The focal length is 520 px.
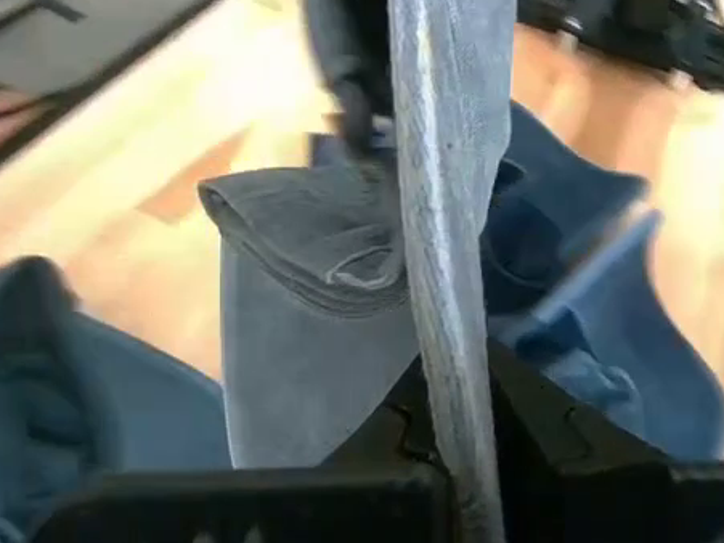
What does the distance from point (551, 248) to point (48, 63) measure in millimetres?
424

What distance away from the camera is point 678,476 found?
33mm

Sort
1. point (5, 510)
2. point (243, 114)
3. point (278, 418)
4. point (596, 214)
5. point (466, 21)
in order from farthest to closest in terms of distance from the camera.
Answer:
1. point (243, 114)
2. point (596, 214)
3. point (5, 510)
4. point (278, 418)
5. point (466, 21)

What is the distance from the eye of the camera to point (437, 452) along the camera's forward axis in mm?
60

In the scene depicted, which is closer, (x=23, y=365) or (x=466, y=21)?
(x=466, y=21)

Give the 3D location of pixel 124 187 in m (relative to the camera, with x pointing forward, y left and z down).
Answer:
(0.375, 0.161, -0.058)

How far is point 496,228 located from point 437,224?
0.245 meters

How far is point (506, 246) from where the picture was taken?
310 mm

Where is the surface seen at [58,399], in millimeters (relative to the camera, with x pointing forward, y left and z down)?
(267, 145, 61)

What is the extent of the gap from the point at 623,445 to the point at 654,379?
0.267m

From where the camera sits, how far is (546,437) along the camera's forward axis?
62mm

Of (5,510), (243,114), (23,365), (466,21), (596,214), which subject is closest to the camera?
(466,21)

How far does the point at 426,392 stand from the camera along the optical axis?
76 millimetres

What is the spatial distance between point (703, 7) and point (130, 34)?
516 mm

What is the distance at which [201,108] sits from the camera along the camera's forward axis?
42.1cm

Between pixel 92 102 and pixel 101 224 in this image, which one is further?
pixel 92 102

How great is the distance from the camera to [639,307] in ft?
0.984

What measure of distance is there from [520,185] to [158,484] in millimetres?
333

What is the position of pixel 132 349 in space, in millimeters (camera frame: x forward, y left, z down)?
(241, 100, 34)

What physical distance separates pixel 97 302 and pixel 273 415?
0.711 feet

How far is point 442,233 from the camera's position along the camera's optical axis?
79 mm

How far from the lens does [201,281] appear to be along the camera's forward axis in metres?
0.332

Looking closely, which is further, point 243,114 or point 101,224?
point 243,114
